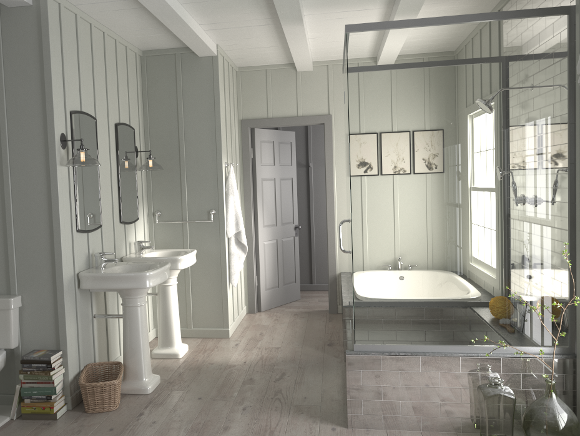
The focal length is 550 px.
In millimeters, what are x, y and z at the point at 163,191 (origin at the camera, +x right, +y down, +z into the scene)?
(-1227, -260, 5263)

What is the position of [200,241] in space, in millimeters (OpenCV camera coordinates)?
(-867, 223, 5268)

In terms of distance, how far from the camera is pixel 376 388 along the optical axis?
330 centimetres

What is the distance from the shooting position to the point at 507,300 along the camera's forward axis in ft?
10.7

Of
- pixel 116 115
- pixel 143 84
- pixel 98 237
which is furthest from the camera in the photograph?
pixel 143 84

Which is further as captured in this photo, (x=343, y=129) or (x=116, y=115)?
(x=343, y=129)

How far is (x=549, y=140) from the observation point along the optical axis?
318 cm

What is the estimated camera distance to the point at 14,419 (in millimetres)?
3441

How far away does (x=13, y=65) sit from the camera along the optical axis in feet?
11.4

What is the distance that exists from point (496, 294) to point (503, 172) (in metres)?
0.69

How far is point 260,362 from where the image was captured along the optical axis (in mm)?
4563

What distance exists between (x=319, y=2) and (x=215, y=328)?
306cm

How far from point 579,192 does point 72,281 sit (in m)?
3.14

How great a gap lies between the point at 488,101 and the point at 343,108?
3.00m

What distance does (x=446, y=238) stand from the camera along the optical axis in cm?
325

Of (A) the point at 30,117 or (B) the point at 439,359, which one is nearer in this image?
(B) the point at 439,359

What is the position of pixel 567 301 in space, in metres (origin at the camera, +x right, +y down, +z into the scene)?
(1.53, 0.47, 3.22)

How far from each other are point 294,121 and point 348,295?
2161 millimetres

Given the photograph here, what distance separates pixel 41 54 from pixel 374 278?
100 inches

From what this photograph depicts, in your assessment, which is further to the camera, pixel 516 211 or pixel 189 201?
pixel 189 201

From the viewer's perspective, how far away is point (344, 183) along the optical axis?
6139 millimetres

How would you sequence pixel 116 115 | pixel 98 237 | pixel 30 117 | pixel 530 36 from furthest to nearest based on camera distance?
1. pixel 116 115
2. pixel 98 237
3. pixel 30 117
4. pixel 530 36

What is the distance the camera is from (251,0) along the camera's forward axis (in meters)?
3.95
